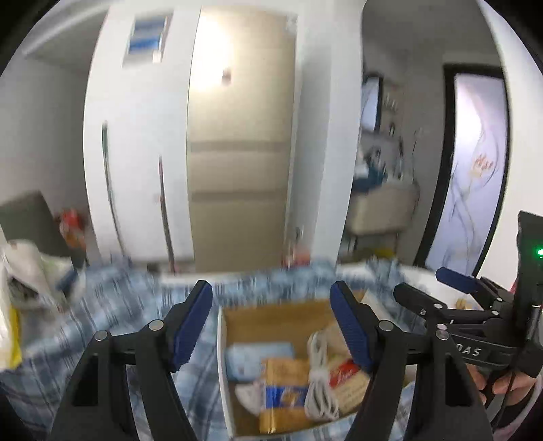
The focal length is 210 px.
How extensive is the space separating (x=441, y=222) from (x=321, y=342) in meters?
1.982

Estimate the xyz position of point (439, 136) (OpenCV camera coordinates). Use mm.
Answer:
(1557, -858, 1314)

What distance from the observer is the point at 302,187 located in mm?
1502

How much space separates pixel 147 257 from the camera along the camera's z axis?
5.009ft

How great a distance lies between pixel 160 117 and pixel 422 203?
235.8cm

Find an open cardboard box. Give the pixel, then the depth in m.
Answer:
[281, 315], 0.295 m

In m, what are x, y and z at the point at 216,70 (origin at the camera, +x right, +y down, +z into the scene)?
(-0.261, -0.746, 0.745)

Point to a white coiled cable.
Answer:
(319,379)

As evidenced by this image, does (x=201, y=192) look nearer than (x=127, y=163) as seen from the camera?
Yes

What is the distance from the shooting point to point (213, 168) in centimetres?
95.3

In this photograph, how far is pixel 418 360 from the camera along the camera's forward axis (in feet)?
0.192

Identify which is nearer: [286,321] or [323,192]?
[286,321]

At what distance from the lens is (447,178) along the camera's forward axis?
4.403 ft

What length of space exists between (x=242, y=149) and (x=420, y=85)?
2.002 metres

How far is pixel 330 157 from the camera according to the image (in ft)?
3.905

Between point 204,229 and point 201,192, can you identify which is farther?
point 204,229

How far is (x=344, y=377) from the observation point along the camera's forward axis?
18.9 cm

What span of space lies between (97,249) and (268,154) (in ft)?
6.463

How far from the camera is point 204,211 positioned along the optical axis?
1.027 m
